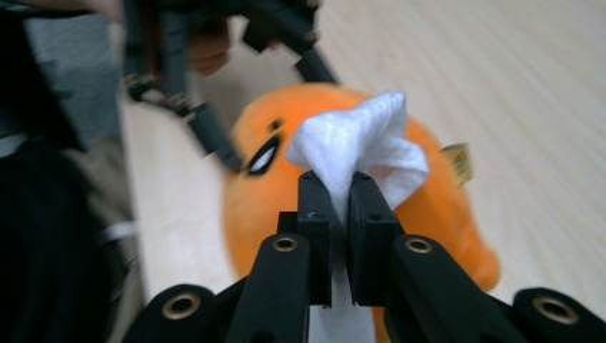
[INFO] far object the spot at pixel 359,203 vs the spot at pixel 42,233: The spot at pixel 42,233
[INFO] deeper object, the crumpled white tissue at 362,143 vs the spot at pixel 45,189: The spot at pixel 45,189
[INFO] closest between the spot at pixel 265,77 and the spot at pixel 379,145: The spot at pixel 379,145
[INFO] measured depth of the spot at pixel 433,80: 28.5 cm
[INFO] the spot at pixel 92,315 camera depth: 24.0 cm
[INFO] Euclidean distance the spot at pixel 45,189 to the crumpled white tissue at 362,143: 30.5 cm
